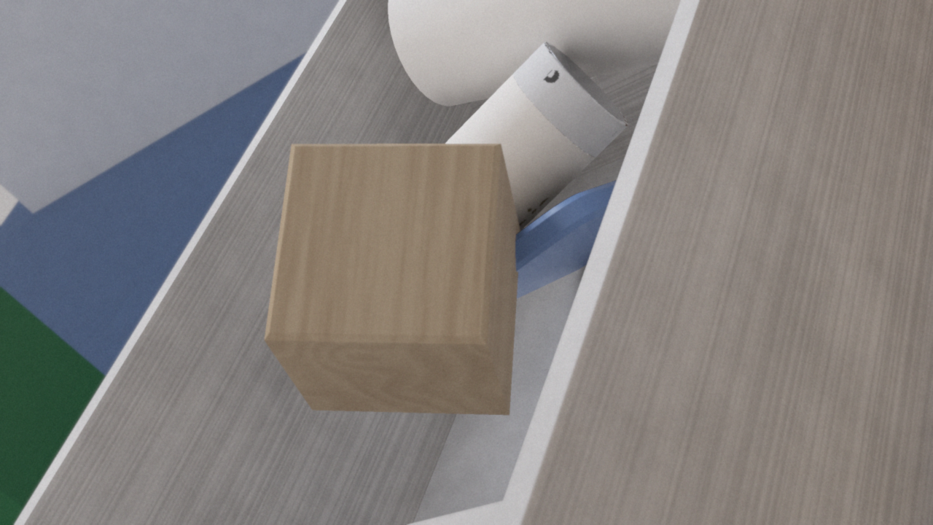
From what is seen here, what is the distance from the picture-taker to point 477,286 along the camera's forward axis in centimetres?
33.6

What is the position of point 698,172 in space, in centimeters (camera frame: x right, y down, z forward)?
(4.9, -1.9, 30.6)

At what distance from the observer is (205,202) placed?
4.068 m

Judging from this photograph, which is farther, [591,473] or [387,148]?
[387,148]

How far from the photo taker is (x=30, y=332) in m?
2.220

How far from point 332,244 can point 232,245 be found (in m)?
0.126

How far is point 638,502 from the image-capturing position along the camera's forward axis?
0.845 feet

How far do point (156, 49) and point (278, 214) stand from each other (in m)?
4.336

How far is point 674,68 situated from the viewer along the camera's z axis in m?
0.312

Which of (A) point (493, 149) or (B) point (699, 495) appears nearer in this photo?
(B) point (699, 495)

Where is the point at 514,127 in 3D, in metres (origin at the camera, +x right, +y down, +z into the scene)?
(0.013, -0.037, 0.394)

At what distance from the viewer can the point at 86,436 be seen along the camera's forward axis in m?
0.405

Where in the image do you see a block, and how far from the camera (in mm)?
(396, 278), 340 mm

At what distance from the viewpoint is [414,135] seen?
1.790ft

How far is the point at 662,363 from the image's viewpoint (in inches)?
10.85

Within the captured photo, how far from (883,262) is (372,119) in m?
0.227

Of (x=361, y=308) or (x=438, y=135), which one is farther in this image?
(x=438, y=135)

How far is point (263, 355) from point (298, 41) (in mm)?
4074
